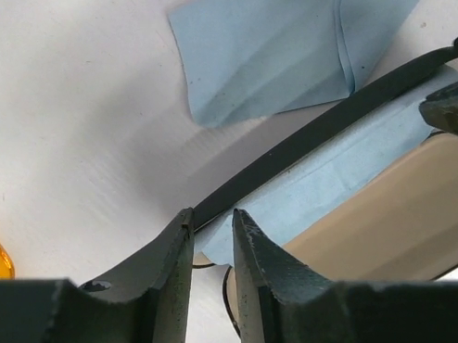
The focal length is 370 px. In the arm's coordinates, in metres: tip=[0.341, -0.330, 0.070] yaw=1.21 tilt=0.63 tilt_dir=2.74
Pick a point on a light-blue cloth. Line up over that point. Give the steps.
Light-blue cloth: at (291, 39)
Going straight down, the gripper lands at: (212, 211)
Offset right in the image ≈ 0.040 m
Offset up in the image ≈ 0.074 m
Image right, in the arm's axes = (cos(yaw), sin(yaw)) = (cos(1.21), sin(1.21)) = (0.353, 0.936)
Image up, in the arm's axes = (-sin(yaw), cos(yaw)) = (-0.936, 0.353)
Move = offset right × image right + offset up × image up = 0.040 × (0.353, 0.936) + 0.074 × (-0.936, 0.353) = (-0.055, 0.064) m
Goal = tip + move = (0.341, -0.330) + (-0.055, 0.064) = (0.286, -0.266) m
Length of the move = √((-0.055)² + 0.064²) = 0.084 m
Lined up to begin with (within 0.02 m)? 0.084 ≥ 0.02, so no
